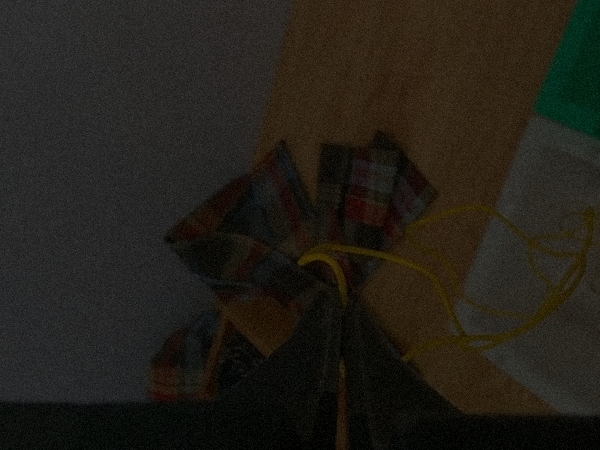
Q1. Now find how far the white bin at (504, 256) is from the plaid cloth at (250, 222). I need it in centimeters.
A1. 30.8 centimeters or so.

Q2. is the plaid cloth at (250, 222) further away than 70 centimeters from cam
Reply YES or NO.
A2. NO

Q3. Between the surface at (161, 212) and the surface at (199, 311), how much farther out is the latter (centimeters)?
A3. The surface at (199, 311) is farther by 9.0 centimeters.

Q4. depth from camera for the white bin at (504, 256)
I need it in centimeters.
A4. The depth is 28.9 centimeters.

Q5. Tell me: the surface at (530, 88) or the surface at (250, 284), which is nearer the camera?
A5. The surface at (530, 88) is closer to the camera.

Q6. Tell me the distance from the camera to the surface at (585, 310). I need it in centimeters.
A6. I'd say 32.1 centimeters.

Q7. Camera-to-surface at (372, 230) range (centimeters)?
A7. It's about 44.2 centimeters away.

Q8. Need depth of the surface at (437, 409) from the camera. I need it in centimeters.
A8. Around 7.8 centimeters.

